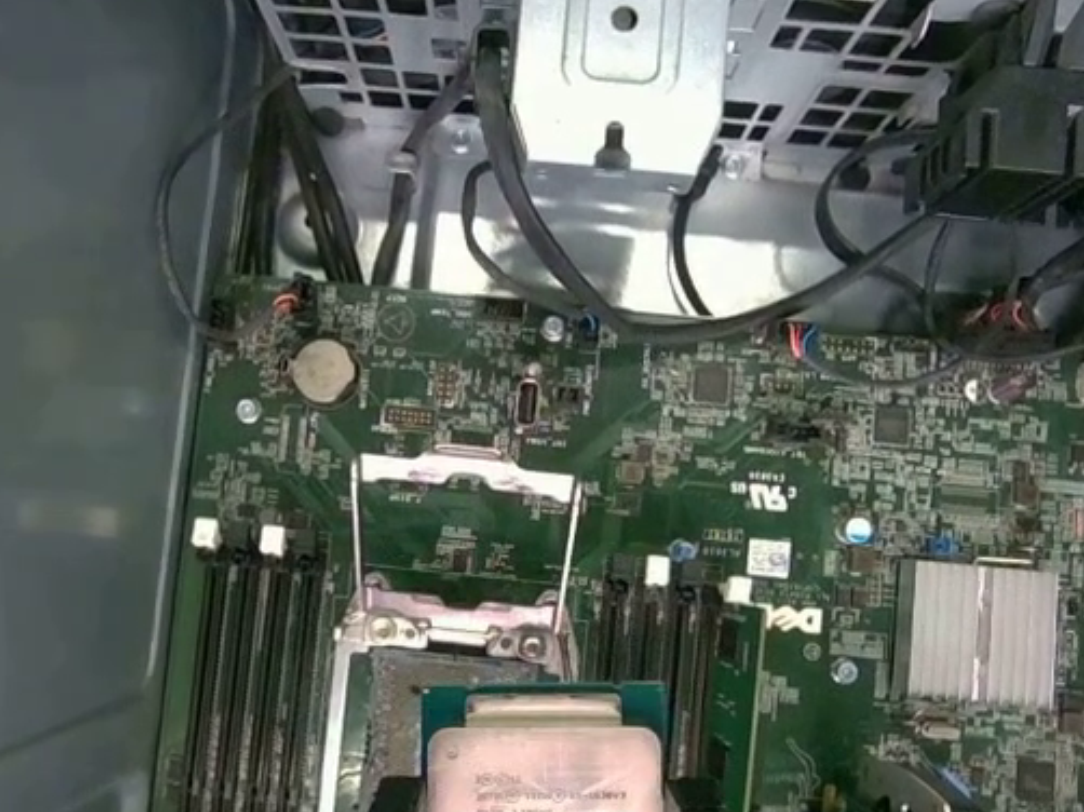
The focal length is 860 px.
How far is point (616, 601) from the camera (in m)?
0.26
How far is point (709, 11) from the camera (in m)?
0.20
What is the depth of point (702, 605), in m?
0.26
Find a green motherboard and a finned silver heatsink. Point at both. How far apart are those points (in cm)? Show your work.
Green motherboard: pixel (771, 517), depth ≈ 26.9 cm
Finned silver heatsink: pixel (979, 625), depth ≈ 25.6 cm
Offset in the image plane ≈ 6.7 cm
Depth offset = 26.9 - 25.6 = 1.3 cm
Distance = sqrt(offset in the image plane^2 + depth offset^2) = sqrt(6.7^2 + 1.3^2) = 6.8 cm
